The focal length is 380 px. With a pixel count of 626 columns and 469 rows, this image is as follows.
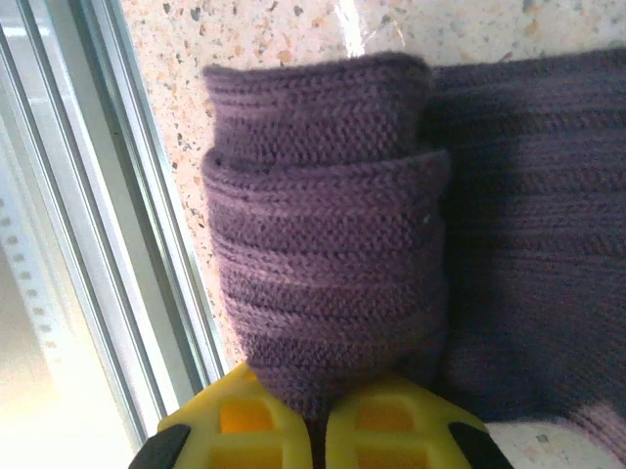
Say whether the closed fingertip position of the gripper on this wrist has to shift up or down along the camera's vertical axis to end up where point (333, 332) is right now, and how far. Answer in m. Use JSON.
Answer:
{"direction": "up", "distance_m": 0.019}

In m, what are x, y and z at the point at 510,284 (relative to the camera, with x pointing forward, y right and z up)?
(0.074, 0.038, -0.009)

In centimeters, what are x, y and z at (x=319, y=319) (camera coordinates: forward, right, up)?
(6.2, 0.1, -1.3)

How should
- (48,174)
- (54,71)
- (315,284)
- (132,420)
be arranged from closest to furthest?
(315,284), (54,71), (48,174), (132,420)

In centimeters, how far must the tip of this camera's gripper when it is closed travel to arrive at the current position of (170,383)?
11.0

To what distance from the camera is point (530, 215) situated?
2.70 inches

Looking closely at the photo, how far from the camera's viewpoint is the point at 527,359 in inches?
3.02

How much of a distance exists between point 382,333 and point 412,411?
16 mm

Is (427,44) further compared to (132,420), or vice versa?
(132,420)

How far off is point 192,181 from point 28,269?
16.4 cm

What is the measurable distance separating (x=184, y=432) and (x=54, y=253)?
185 millimetres

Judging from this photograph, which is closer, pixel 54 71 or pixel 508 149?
pixel 508 149

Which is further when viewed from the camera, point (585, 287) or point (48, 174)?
point (48, 174)

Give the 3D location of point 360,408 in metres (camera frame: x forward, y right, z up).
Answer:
(0.071, 0.009, -0.032)

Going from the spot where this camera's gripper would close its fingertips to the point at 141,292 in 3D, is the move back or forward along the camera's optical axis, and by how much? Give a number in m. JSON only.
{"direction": "forward", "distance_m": 0.075}

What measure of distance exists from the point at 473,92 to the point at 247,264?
52mm

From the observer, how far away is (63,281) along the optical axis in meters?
0.20

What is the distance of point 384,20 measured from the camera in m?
0.08

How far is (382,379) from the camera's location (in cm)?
7.7

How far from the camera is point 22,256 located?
224 millimetres

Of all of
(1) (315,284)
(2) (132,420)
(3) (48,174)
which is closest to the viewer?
(1) (315,284)

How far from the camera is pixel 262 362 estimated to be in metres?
0.07

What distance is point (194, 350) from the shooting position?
0.17 m

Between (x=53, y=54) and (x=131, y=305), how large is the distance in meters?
0.11

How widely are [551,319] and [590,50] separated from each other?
0.05 meters

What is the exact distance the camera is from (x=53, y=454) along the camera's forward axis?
0.969ft

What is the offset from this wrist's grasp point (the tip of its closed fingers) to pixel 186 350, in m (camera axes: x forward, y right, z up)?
(0.084, -0.061, -0.017)
